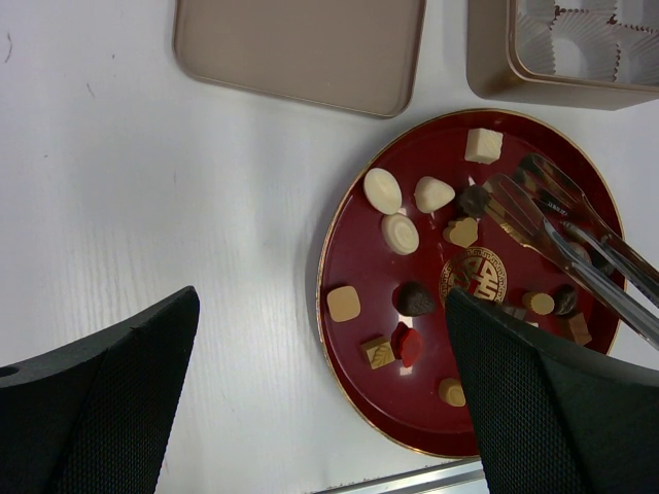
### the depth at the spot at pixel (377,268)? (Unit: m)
0.340

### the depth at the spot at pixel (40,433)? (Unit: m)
0.067

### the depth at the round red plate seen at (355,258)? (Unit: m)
0.333

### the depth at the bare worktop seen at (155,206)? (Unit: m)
0.297

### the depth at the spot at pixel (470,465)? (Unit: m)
0.385

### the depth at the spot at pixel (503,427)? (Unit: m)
0.103

